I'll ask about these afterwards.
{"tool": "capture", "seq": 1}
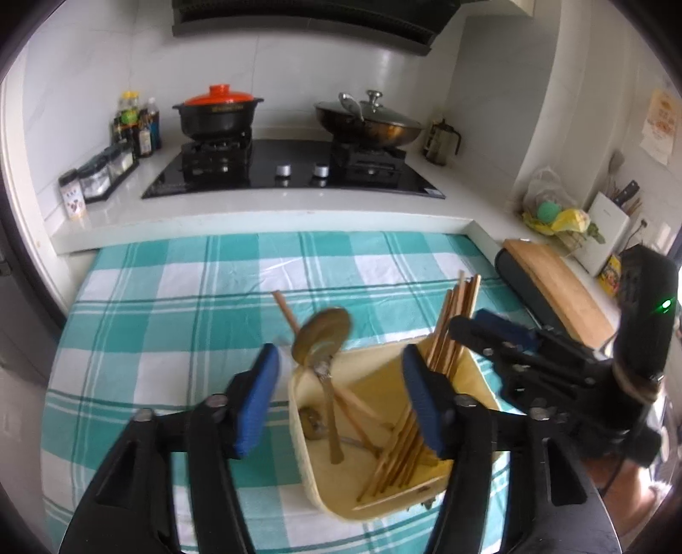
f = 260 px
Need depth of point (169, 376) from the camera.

roughly 0.264 m

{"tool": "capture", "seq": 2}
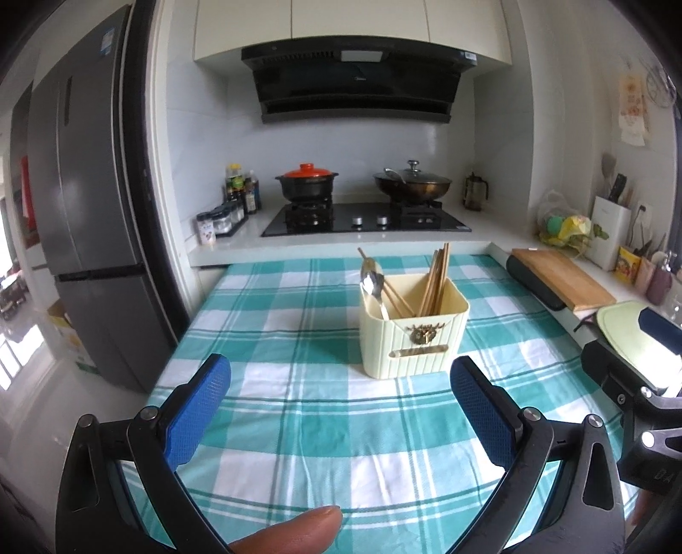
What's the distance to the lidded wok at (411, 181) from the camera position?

roughly 0.864 m

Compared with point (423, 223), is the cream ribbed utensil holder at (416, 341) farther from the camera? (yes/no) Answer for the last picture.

no

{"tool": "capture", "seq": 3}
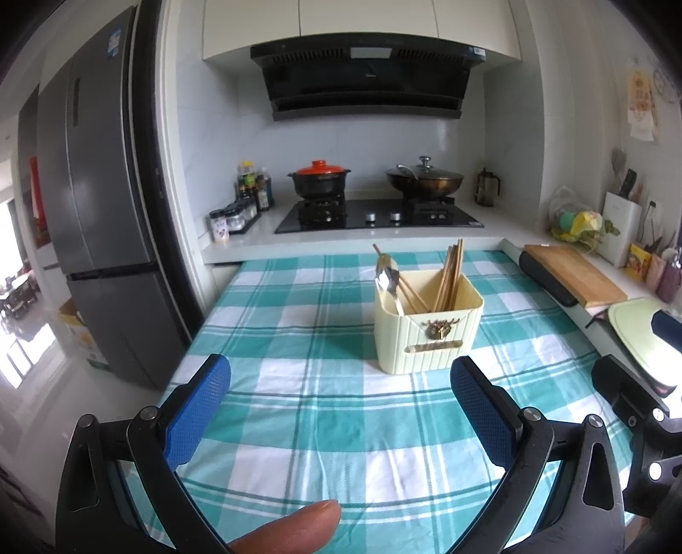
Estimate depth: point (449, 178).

roughly 0.861 m

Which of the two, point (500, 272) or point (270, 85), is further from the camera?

point (270, 85)

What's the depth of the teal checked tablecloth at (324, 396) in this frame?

roughly 0.382 m

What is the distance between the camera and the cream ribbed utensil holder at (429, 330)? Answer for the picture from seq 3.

roughly 0.360 m

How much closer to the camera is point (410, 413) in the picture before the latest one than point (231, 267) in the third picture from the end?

0.068 m

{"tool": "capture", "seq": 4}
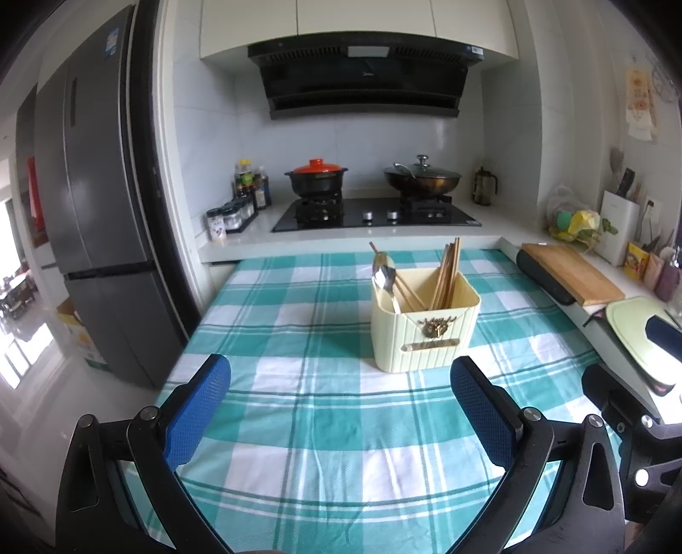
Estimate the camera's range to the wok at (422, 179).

roughly 0.855 m

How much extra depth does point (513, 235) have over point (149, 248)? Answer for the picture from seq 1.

roughly 0.174 m

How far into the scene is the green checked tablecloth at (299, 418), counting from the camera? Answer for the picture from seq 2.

roughly 0.347 m

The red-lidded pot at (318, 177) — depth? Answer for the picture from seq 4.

roughly 0.917 m

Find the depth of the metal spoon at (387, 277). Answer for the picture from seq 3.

roughly 0.435 m

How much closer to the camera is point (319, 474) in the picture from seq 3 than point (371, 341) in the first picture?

0.090 m

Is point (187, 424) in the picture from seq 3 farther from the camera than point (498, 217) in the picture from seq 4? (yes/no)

no

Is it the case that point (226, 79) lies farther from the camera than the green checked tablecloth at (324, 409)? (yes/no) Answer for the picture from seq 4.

yes

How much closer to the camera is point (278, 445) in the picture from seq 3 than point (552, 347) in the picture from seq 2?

0.107 m

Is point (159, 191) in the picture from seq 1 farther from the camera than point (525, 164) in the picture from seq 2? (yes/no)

no

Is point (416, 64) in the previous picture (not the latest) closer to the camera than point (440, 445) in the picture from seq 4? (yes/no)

no

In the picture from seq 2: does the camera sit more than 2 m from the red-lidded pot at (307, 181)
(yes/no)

no

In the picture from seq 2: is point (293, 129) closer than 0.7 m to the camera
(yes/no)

no

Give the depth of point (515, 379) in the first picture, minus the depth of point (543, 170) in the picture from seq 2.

-0.620 m

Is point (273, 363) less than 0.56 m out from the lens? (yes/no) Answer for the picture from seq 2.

yes

